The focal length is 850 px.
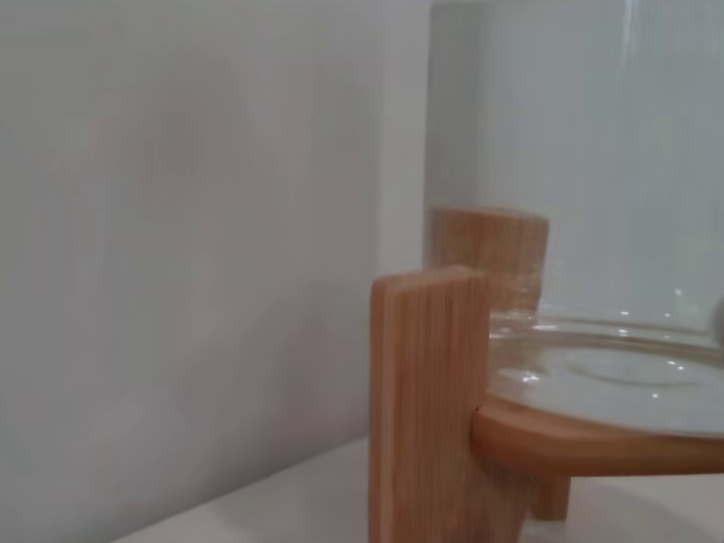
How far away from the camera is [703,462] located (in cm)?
23.5

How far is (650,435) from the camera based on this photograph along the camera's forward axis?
0.235 metres

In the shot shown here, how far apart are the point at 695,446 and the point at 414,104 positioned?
282 millimetres

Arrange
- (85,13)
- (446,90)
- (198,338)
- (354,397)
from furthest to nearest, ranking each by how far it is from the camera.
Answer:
(354,397) > (198,338) > (85,13) > (446,90)

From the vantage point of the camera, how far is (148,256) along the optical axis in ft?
1.210

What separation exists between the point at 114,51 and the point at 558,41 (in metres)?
0.180

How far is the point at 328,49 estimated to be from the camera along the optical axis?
16.49 inches

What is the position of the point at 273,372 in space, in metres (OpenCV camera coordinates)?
(-0.045, 0.051, 0.435)

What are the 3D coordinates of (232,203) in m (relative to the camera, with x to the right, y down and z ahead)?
(-0.060, -0.032, 0.396)

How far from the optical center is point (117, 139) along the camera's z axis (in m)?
0.347

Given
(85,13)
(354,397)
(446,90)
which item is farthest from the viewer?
(354,397)

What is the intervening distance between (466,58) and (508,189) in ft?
0.137

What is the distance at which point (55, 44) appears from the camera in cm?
32.1

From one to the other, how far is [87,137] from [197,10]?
0.073m

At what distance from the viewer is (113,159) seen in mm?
348

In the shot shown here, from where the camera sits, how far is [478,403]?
0.818 feet

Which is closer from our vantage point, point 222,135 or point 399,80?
point 222,135

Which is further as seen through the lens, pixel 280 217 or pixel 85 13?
pixel 280 217

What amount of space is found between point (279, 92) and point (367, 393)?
185 millimetres

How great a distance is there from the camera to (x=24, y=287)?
1.089 ft

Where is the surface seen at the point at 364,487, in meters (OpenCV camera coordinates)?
(0.001, 0.105, 0.416)

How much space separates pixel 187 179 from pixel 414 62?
0.156 metres

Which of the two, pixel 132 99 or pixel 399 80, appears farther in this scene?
pixel 399 80
